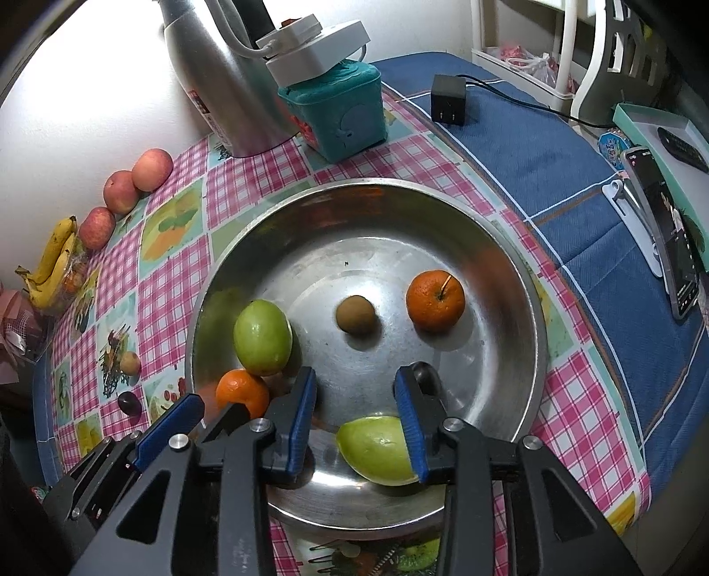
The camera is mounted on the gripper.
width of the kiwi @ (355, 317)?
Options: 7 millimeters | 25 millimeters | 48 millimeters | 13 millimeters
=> 25 millimeters
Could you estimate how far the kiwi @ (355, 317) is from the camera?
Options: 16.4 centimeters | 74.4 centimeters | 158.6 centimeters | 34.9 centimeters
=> 16.4 centimeters
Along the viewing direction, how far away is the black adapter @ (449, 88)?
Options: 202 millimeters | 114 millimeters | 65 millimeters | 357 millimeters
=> 202 millimeters
